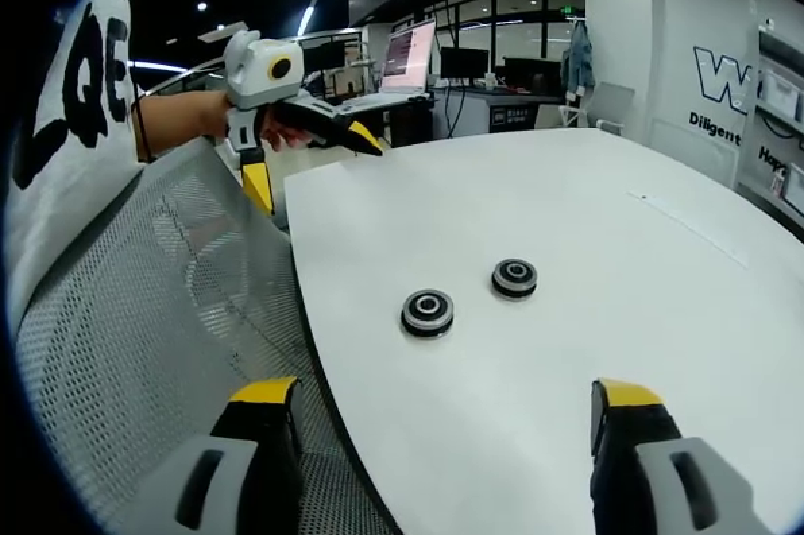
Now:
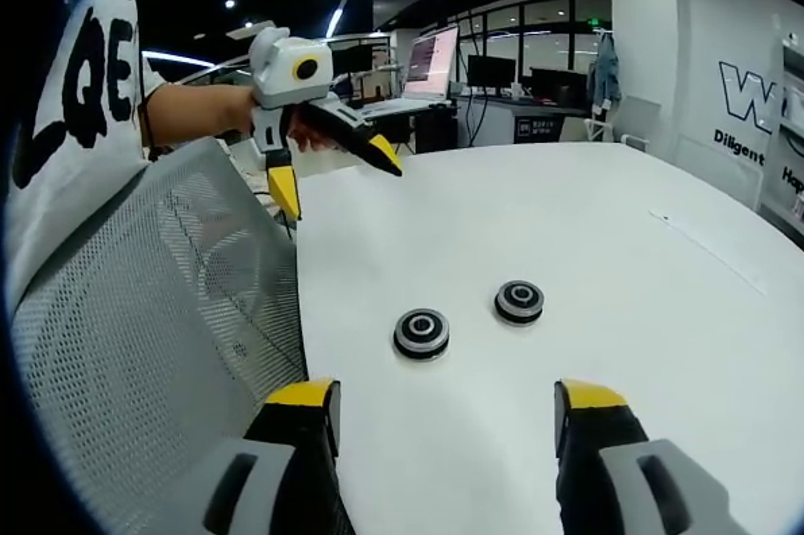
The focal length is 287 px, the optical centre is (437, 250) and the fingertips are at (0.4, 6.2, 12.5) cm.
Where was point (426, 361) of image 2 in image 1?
[434, 339]
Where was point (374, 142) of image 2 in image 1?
[354, 129]
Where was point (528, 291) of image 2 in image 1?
[522, 268]
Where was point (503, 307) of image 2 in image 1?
[500, 283]
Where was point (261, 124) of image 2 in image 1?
[235, 125]
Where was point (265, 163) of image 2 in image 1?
[239, 162]
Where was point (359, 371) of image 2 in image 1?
[370, 353]
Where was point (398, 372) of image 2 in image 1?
[408, 351]
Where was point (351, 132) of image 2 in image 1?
[330, 122]
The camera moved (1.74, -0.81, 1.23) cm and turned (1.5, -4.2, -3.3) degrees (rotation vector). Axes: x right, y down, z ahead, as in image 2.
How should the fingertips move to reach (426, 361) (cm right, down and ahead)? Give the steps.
Match in image 1: (434, 339)
Lens distortion: small
Without the rotation = (434, 339) rotated by (-1.5, 4.2, 3.3) degrees = (450, 348)
Shift in x = 450 − 426 = 24 px
Pixels from centre = 450 − 437 = 13 px
Depth = (focal length × move right − pixels from centre × move ahead) ÷ shift = (287 × 1.74 − 13 × 1.23) ÷ 24 = (499.38 − 15.99) ÷ 24 = 483.39 ÷ 24 = 20.1 cm
Right of the camera ≈ -0.8 cm
Down from the camera ≈ 8.2 cm
From the fingertips = (right, down, depth) − fingertips = (-0.8, 8.2, 20.1) − (0.4, 6.2, 12.5) = (-1.2, 2.0, 7.6) cm
Would closing now pinch that exact spot? no
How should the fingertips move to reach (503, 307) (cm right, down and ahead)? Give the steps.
Match in image 1: (500, 283)
Lens distortion: small
Without the rotation = (500, 283) rotated by (-1.5, 4.2, 3.3) degrees = (520, 296)
Shift in x = 520 − 503 = 17 px
Pixels from centre = 520 − 437 = 83 px
Depth = (focal length × move right − pixels from centre × move ahead) ÷ shift = (287 × 1.74 − 83 × 1.23) ÷ 17 = (499.38 − 102.09) ÷ 17 = 397.29 ÷ 17 = 23.4 cm
Right of the camera ≈ 5.6 cm
Down from the camera ≈ 4.8 cm
From the fingertips = (right, down, depth) − fingertips = (5.6, 4.8, 23.4) − (0.4, 6.2, 12.5) = (5.2, -1.4, 10.9) cm
Would closing now pinch that exact spot? no
